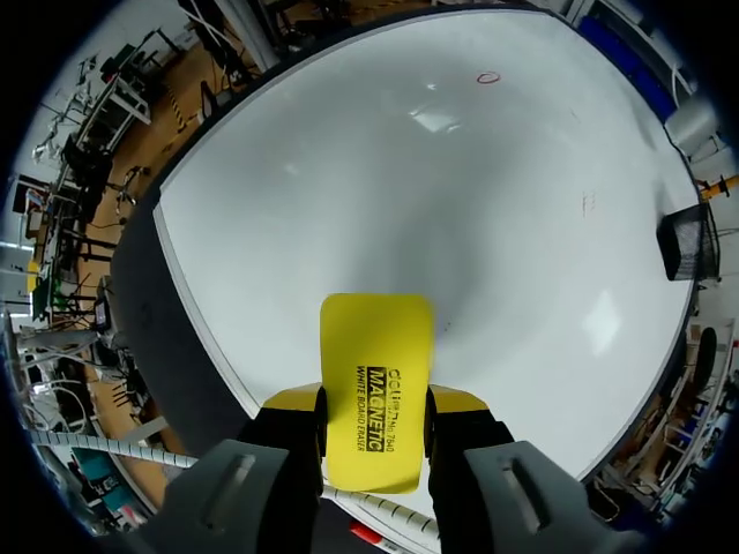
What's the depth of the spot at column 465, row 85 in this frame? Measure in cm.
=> 16.7
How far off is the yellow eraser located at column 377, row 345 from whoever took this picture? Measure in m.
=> 0.093
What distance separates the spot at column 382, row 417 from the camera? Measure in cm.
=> 8.8
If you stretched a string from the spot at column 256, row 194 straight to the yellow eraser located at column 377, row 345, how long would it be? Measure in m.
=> 0.164
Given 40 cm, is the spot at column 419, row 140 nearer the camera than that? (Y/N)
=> Y.
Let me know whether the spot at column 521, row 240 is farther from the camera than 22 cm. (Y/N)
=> N.
